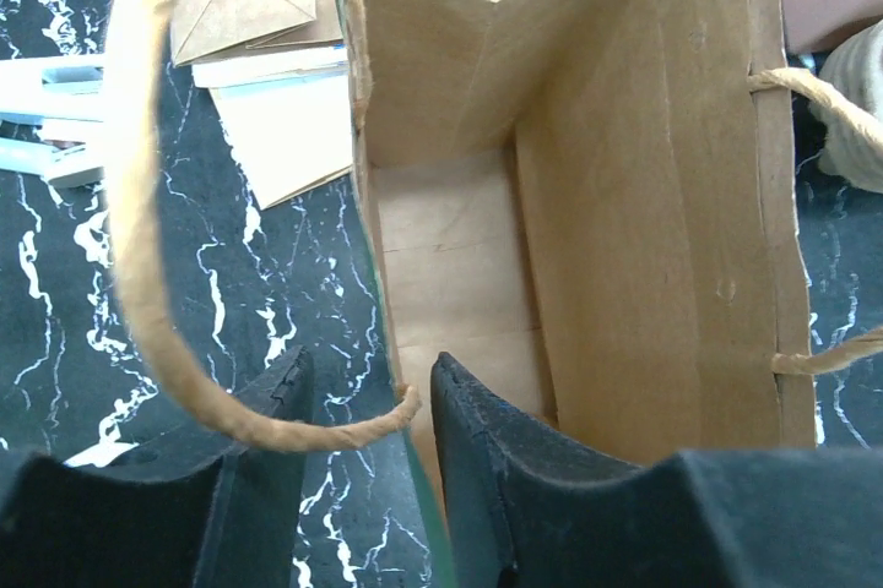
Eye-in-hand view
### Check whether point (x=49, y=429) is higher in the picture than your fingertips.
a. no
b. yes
a

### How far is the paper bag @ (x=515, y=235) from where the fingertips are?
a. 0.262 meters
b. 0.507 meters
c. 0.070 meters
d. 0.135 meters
a

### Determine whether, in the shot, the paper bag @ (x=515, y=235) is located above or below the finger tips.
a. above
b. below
a

